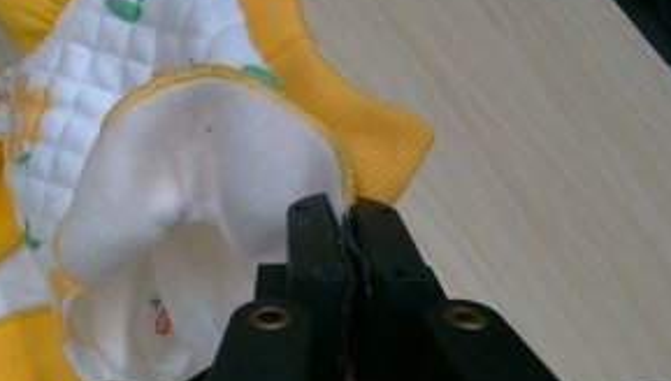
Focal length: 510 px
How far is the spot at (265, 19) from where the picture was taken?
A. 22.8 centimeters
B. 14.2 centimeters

B

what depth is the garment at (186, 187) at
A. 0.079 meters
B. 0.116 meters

B

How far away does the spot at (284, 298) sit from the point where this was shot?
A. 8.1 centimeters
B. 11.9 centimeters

A

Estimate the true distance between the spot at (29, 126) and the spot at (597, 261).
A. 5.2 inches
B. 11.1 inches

B

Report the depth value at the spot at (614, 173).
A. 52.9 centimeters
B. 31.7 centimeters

B

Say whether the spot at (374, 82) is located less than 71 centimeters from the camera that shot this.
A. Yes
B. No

A

